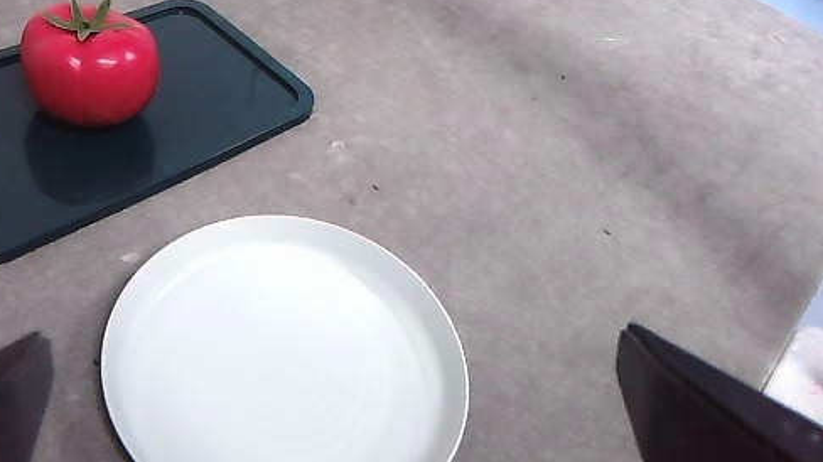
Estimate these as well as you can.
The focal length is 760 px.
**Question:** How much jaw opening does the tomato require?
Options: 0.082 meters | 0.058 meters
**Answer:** 0.082 meters

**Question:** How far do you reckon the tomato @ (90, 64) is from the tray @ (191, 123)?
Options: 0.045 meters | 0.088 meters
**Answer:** 0.088 meters

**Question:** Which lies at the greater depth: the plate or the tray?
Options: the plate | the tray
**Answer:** the tray

